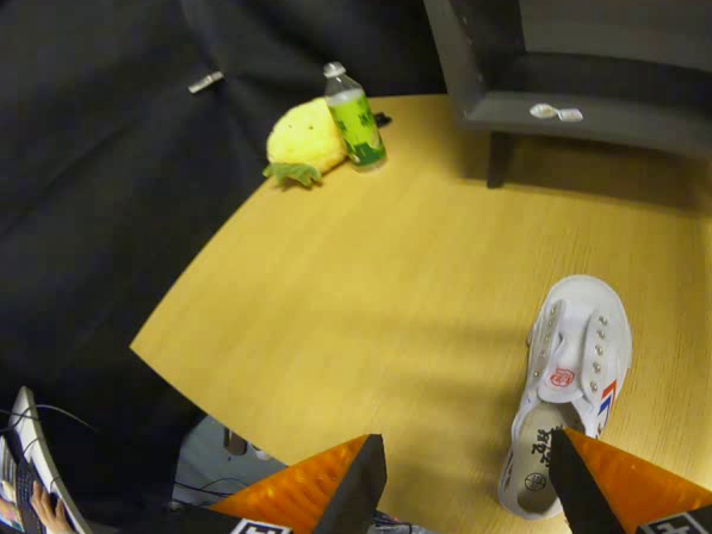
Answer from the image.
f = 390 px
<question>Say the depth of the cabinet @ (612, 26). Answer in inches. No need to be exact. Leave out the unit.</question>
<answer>15</answer>
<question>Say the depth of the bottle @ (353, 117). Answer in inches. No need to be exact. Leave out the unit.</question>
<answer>22</answer>
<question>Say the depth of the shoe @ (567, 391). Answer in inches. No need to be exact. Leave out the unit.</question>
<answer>8</answer>
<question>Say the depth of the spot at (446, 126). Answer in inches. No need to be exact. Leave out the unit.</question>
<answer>26</answer>
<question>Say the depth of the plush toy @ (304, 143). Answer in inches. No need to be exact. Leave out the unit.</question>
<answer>25</answer>
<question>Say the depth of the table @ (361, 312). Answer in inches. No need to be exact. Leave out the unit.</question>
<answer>17</answer>
